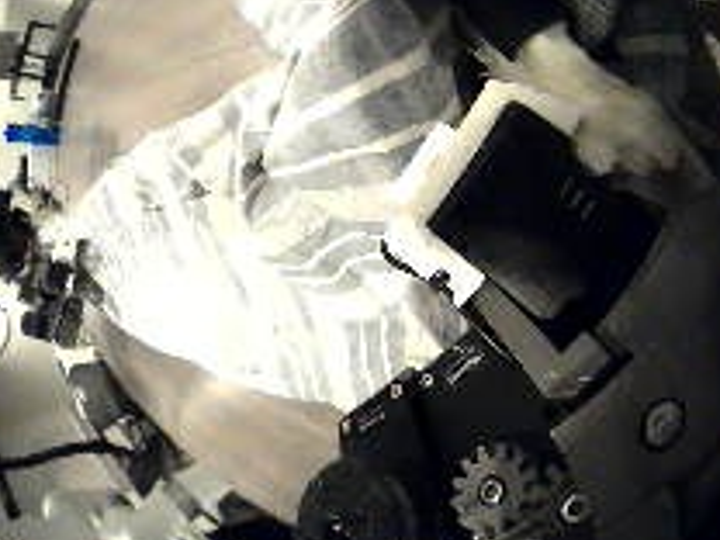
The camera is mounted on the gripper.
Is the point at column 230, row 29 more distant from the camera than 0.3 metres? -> No
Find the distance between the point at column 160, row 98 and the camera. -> 0.203 metres
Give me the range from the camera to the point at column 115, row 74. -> 0.238 metres
